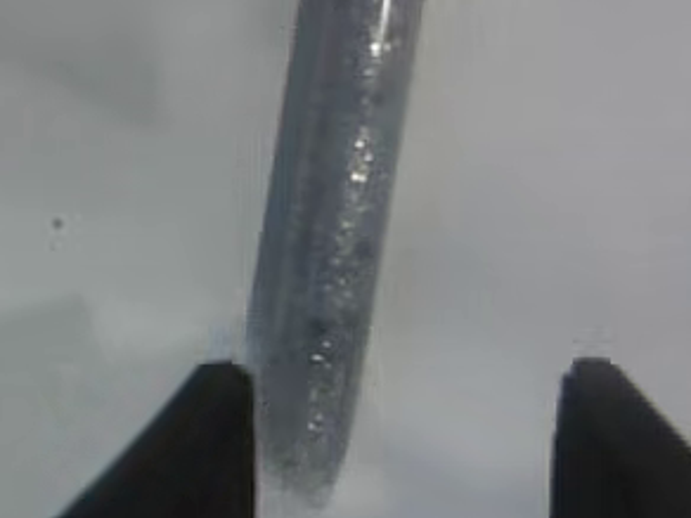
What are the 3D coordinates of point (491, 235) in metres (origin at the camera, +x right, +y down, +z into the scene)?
(0.022, -0.004, 0.175)

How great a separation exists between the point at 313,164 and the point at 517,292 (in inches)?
1.44

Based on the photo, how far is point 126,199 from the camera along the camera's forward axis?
17.6 cm

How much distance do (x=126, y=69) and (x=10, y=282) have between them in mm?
36

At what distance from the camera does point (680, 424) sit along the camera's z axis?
17.9 cm

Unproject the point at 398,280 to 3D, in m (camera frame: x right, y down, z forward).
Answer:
(0.008, 0.003, 0.177)

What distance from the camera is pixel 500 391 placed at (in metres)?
0.178

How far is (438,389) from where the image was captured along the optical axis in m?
0.178

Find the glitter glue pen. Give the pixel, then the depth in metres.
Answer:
[349,176], 0.169 metres

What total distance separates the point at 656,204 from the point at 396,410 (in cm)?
5.0

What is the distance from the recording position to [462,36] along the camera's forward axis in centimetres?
17.1

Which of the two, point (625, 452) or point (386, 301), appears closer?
point (625, 452)

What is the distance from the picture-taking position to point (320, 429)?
17.7 cm

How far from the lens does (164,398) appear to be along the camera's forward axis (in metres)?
0.180

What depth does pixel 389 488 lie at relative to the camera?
181 mm

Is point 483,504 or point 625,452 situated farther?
point 483,504
